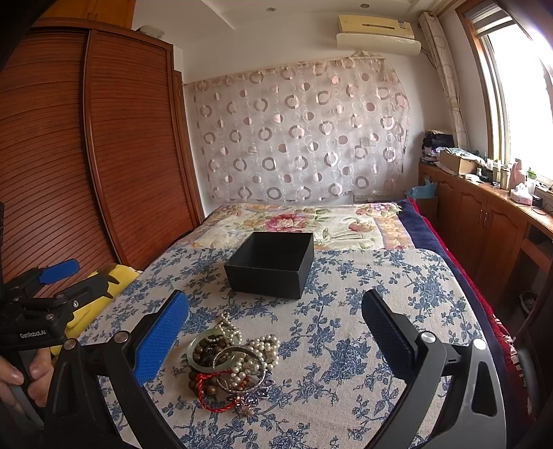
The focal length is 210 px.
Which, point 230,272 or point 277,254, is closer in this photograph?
point 230,272

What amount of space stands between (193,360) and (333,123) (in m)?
2.157

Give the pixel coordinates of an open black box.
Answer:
(273, 268)

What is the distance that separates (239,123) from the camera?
2.020 meters

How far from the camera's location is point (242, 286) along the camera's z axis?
353mm

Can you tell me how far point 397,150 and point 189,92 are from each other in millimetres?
2380

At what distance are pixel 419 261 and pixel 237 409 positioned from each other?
1.319 ft

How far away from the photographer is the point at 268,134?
202.6cm

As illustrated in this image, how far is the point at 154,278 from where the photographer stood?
43.0 centimetres

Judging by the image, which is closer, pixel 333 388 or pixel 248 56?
pixel 333 388

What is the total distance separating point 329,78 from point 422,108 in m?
1.029

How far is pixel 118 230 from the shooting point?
2.728ft

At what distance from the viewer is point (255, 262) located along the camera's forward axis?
43.4 centimetres

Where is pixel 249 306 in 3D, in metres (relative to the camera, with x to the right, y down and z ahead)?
(-0.042, 0.119, 0.329)

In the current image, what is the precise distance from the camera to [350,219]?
49.55 inches

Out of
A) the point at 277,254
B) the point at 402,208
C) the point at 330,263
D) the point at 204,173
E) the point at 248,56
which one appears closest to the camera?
the point at 330,263

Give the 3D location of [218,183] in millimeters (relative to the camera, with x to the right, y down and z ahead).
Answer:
(-661, -574, 2367)

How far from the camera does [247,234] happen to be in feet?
4.153
